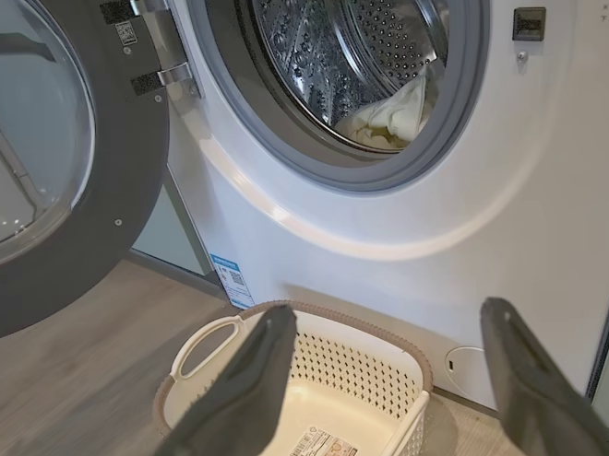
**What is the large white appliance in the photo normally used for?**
It is normally used for washing laundry.

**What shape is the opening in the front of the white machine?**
The opening is round.

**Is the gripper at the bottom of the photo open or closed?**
The gripper is open.

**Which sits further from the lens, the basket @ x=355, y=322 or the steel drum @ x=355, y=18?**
The steel drum.

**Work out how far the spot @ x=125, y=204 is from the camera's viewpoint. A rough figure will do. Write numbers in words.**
Five hundred fifty millimetres.

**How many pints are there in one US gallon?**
There are eight pints in one US gallon.

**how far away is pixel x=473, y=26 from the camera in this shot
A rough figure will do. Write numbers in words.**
Three hundred seventeen millimetres.

